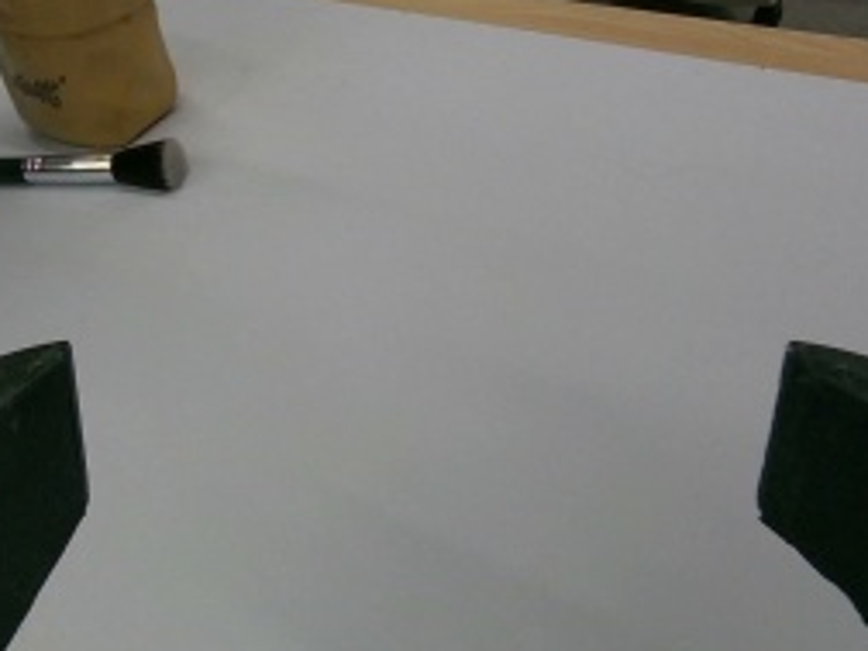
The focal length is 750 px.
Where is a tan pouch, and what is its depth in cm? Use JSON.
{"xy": [84, 56], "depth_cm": 33.4}
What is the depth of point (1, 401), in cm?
7.4
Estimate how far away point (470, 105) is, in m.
0.368
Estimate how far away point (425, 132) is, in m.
0.352
